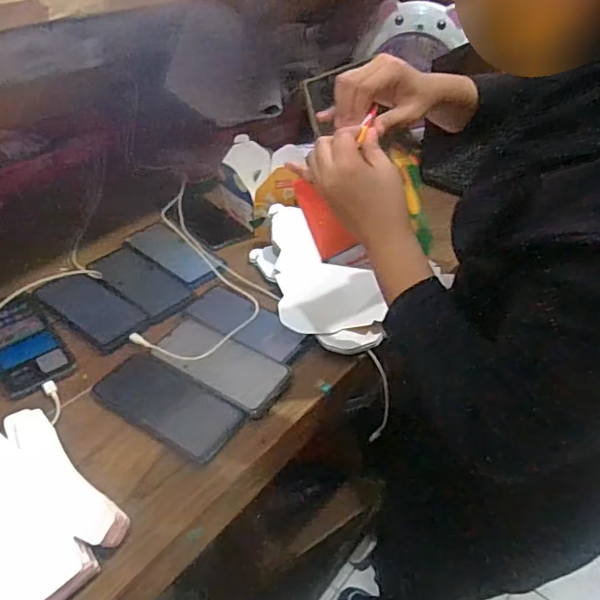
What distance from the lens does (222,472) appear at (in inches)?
21.27

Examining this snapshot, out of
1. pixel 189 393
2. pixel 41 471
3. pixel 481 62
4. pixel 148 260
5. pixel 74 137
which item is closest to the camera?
pixel 41 471

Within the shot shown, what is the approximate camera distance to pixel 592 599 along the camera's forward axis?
118.0cm

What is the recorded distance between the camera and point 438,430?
3.650 feet

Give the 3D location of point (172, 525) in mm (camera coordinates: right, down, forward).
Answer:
(-119, 210, 501)

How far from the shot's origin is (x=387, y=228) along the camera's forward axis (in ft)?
1.531

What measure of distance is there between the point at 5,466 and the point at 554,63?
87.5 centimetres

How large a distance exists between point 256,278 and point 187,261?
0.338 ft

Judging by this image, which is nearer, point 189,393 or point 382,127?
point 382,127

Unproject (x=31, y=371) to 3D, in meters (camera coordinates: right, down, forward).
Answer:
(-0.313, 0.083, 0.626)

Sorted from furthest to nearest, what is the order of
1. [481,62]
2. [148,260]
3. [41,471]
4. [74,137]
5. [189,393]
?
[481,62] > [74,137] > [148,260] > [189,393] > [41,471]

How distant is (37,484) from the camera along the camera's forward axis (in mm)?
494

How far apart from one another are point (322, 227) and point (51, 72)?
1.933 ft

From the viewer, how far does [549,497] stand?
0.978 m

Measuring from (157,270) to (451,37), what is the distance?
2.358ft

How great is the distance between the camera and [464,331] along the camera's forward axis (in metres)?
1.045

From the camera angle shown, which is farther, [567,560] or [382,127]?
[567,560]

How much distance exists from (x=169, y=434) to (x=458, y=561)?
790 millimetres

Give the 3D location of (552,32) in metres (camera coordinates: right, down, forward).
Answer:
(0.374, -0.396, 0.794)

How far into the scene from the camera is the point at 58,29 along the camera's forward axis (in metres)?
0.828

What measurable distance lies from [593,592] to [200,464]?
1.099 meters

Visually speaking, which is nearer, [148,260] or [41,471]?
[41,471]

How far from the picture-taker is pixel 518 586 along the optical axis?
1.007 metres
